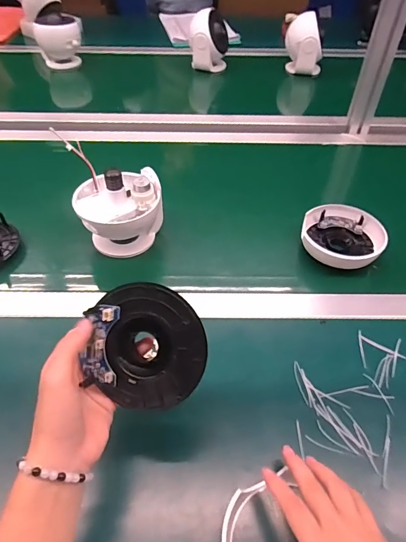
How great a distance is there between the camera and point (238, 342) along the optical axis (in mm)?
453

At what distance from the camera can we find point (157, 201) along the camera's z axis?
0.544 meters

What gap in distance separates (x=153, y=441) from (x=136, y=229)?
27.5 cm

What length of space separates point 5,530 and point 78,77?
1.170 metres

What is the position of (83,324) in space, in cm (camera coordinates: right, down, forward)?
(-9.0, 4.0, 28.6)

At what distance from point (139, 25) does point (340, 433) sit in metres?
1.559

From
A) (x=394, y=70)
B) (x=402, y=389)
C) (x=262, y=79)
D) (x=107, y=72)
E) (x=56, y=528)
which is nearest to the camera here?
(x=56, y=528)

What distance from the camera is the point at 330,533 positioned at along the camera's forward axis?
0.272 m

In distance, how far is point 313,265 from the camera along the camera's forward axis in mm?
574

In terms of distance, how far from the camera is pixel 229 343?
0.451m

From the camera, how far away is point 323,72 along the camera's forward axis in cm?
108.8

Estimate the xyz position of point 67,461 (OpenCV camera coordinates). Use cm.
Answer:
(-9.3, 13.1, 26.0)

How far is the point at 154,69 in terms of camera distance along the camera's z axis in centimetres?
161.4

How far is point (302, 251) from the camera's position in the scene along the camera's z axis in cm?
57.3

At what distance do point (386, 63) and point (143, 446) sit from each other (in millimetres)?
772

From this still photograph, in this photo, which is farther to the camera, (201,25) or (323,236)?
(201,25)

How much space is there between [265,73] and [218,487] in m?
1.103

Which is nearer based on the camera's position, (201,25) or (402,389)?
(402,389)

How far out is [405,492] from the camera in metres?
0.347

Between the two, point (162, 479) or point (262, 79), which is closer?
point (162, 479)

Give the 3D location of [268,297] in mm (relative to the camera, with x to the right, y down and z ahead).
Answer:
(85, 34, 493)

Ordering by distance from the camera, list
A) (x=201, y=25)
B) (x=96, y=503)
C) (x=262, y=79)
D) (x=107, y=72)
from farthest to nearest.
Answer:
(x=107, y=72)
(x=262, y=79)
(x=201, y=25)
(x=96, y=503)

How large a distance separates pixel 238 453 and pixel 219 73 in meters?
1.038
